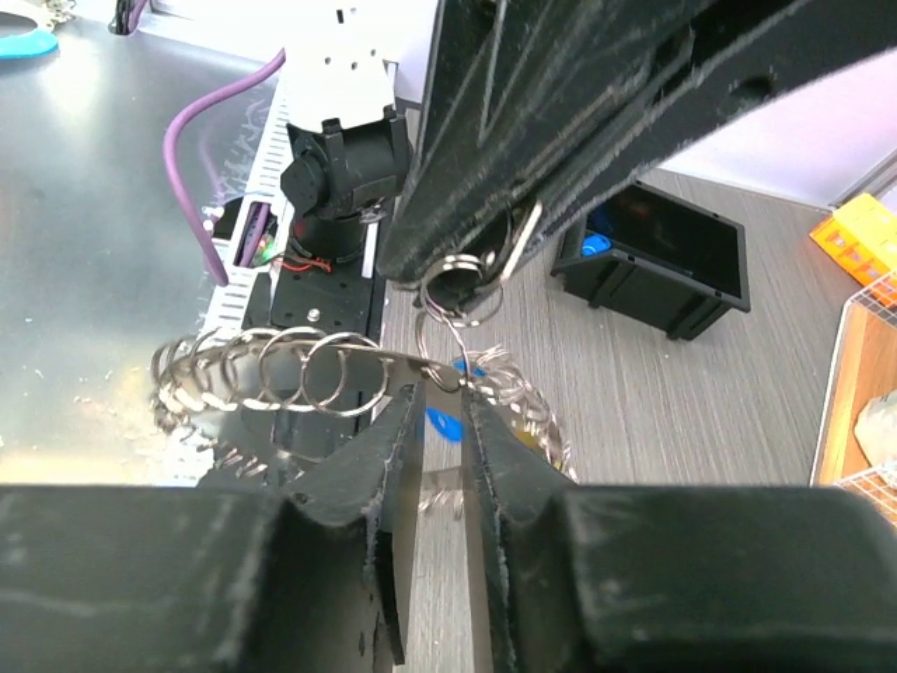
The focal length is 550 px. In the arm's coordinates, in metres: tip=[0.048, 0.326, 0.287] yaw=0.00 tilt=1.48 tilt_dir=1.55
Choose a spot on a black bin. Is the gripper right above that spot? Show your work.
Black bin: at (646, 267)
Going straight down, the gripper lands at: (345, 585)
Error right in the image: about 0.230 m
Error up in the image: about 0.262 m
Image right, in the arm's axes = (cos(yaw), sin(yaw)) = (cos(0.00), sin(0.00)) = (1.000, 0.000)
Image up, in the arm's axes = (-sin(yaw), cos(yaw)) = (0.000, 1.000)
Move = error right * image right + error up * image up = 0.230 * (1.000, 0.000) + 0.262 * (0.000, 1.000) = (0.230, 0.262) m
New position = tip + move = (0.048, 0.326) + (0.230, 0.262) = (0.278, 0.588) m
Length of the move = sqrt(0.230^2 + 0.262^2) = 0.349 m
Lined up (within 0.02 m)? 0.349 >= 0.02, so no
